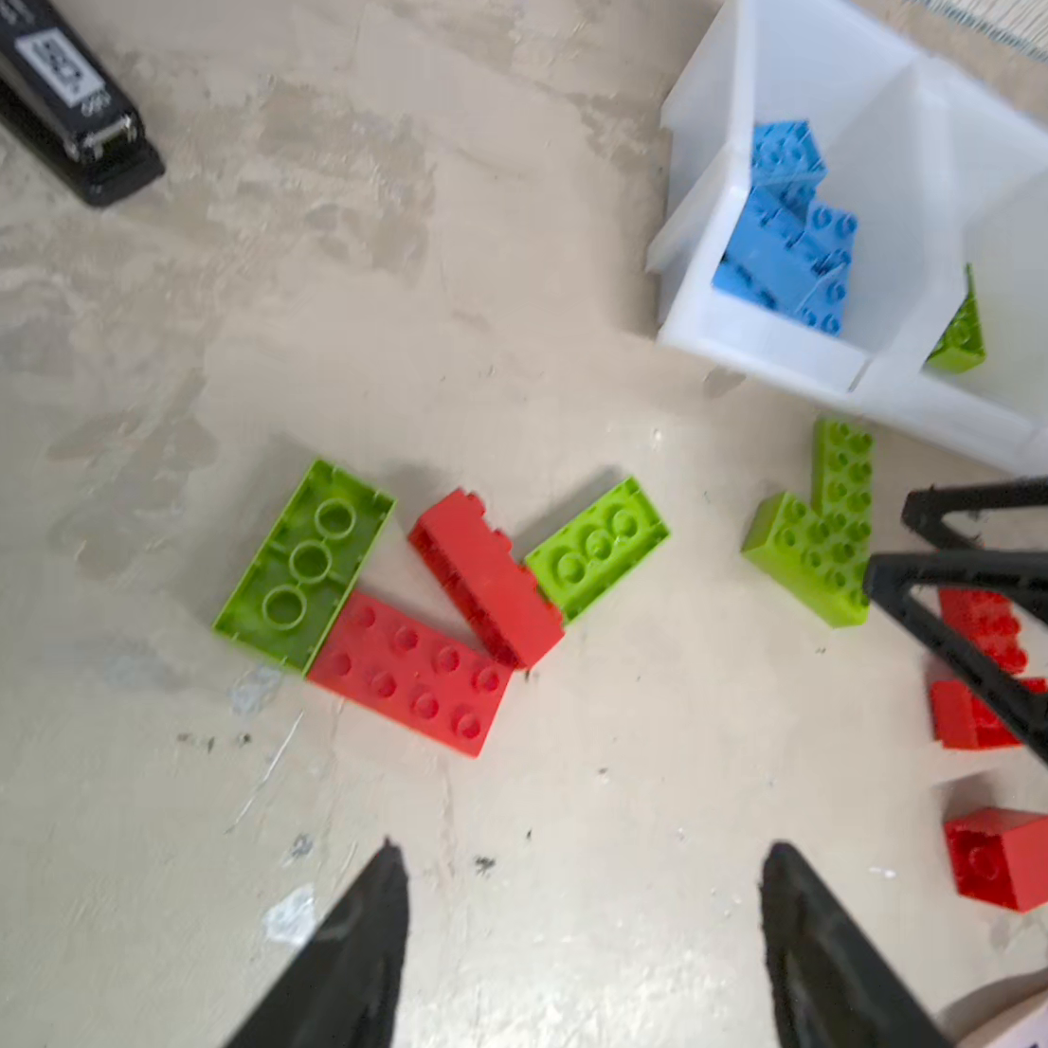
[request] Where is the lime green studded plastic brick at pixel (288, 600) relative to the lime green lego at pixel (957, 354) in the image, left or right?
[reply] Left.
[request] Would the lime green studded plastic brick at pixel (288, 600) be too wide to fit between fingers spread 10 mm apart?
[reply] Yes.
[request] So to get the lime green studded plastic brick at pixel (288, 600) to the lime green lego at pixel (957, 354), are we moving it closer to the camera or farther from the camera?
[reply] Farther.
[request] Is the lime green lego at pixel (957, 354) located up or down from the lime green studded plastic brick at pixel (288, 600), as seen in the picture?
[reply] Up.
